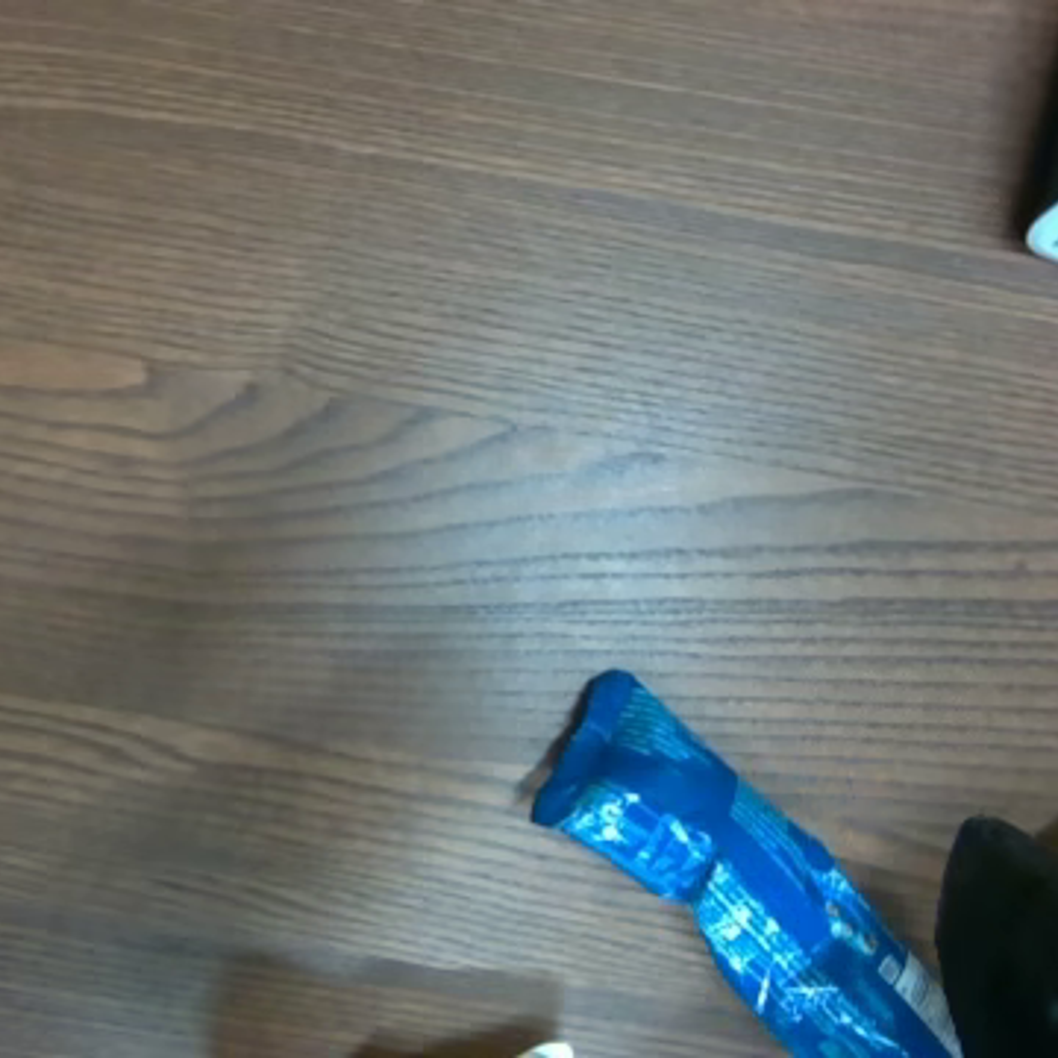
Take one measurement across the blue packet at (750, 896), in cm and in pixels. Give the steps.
Physical size ~ 4.9 cm
Edge pixels: (708, 944), (806, 835)
Size in pixels = sqrt((806 - 708)**2 + (944 - 835)**2) = 147 px
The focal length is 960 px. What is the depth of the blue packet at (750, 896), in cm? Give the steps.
Distance from the camera = focal length * physical size / size in pixels = 960 * 4.9 / 147 = 32.0 cm
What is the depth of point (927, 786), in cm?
34.3
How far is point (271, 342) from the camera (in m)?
0.342
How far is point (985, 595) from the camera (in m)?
0.348
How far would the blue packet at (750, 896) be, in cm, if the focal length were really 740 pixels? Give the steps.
Distance from the camera = focal length * physical size / size in pixels = 740 * 4.9 / 147 = 24.7 cm
